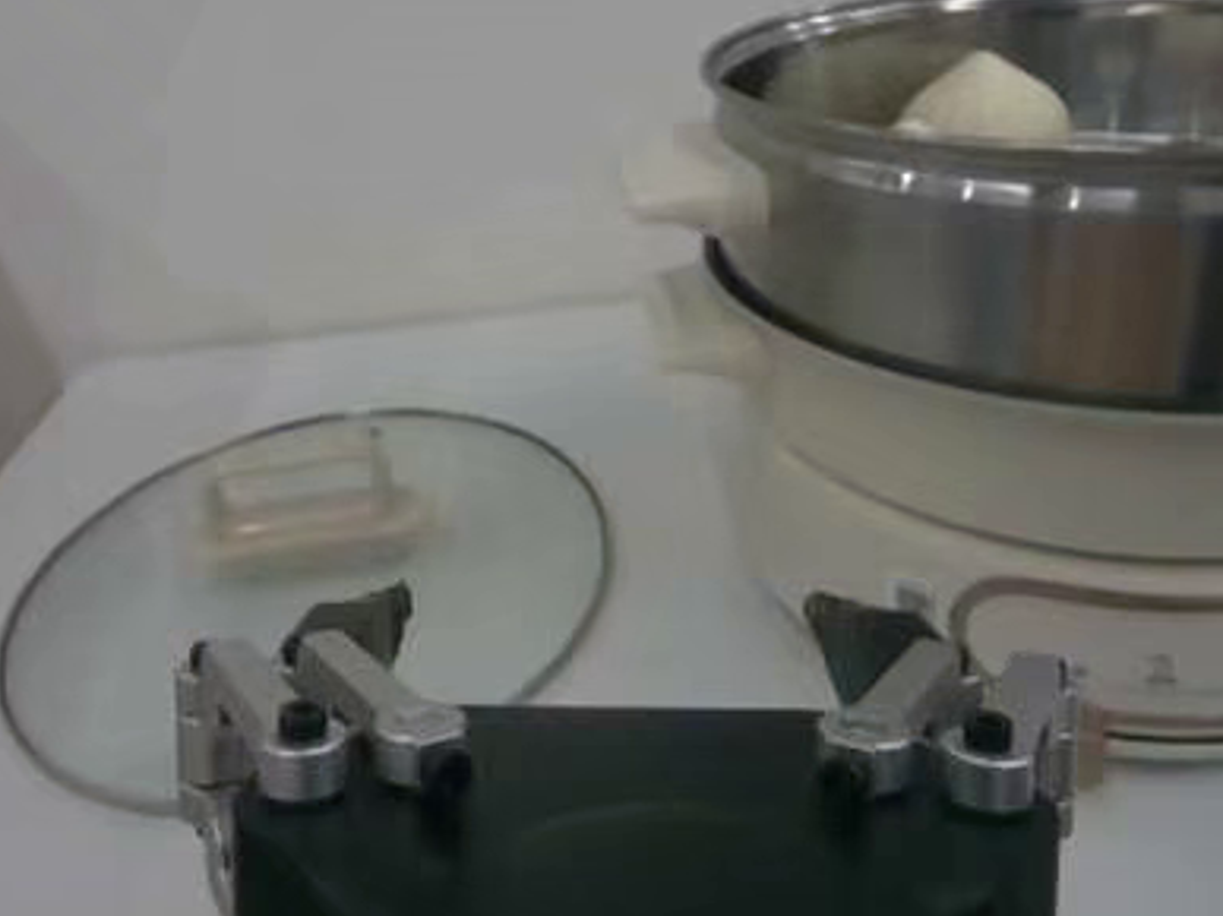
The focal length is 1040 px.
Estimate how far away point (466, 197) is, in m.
0.702
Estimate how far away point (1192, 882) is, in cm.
31.7
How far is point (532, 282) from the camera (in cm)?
73.2
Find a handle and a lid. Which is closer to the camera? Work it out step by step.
Handle: at (693, 187), depth ≈ 34.3 cm
Lid: at (352, 500), depth ≈ 48.2 cm
Depths: 34.3 < 48.2
Closer: handle
